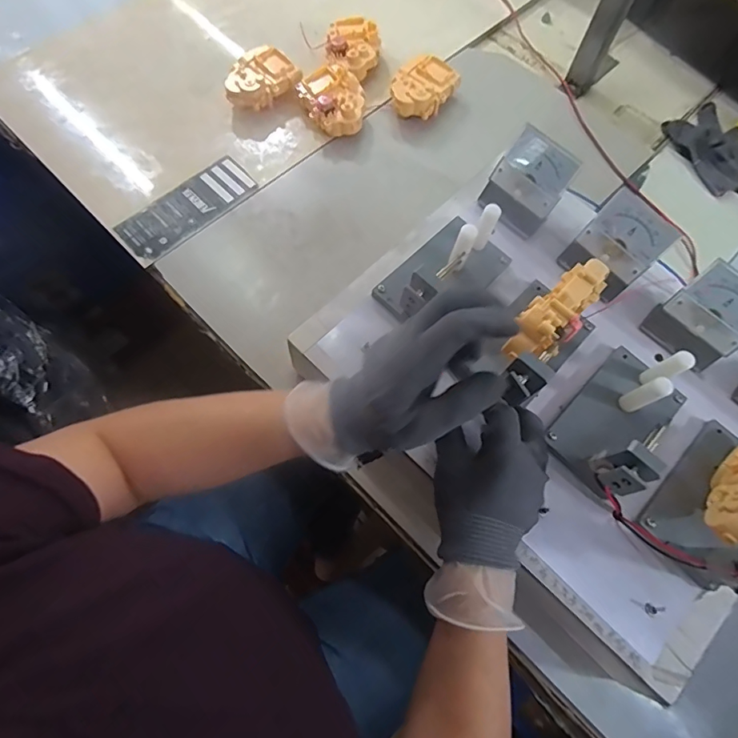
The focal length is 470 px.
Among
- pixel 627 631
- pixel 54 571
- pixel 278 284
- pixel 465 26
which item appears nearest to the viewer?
pixel 54 571

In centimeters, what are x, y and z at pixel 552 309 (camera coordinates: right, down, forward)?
(13.3, -4.3, 34.0)

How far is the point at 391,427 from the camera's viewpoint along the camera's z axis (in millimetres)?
295

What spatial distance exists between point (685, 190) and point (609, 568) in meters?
0.491

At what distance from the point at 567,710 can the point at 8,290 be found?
3.727ft

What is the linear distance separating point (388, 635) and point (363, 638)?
0.028m

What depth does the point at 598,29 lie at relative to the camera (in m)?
0.596

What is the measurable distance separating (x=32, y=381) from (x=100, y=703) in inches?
19.84

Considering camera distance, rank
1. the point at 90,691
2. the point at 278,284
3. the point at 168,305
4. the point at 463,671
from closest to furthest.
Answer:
1. the point at 90,691
2. the point at 463,671
3. the point at 278,284
4. the point at 168,305

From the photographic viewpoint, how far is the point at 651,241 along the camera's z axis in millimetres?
394

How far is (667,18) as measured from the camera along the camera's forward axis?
27.16 inches

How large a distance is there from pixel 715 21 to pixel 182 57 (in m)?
0.741

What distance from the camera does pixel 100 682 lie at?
197 millimetres

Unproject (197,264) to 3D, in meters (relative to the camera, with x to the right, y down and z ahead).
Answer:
(-0.191, -0.116, 0.522)

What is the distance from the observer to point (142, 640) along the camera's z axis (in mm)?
223

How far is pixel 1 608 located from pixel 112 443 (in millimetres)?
147

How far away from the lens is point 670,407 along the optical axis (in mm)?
398

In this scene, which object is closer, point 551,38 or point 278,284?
point 278,284

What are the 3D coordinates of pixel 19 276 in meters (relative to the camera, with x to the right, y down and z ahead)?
(-0.696, -0.184, 0.932)

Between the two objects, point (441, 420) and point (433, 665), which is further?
point (433, 665)

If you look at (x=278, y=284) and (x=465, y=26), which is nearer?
(x=278, y=284)

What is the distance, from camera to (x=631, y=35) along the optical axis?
71.9 centimetres

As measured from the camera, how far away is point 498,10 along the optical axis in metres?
0.710
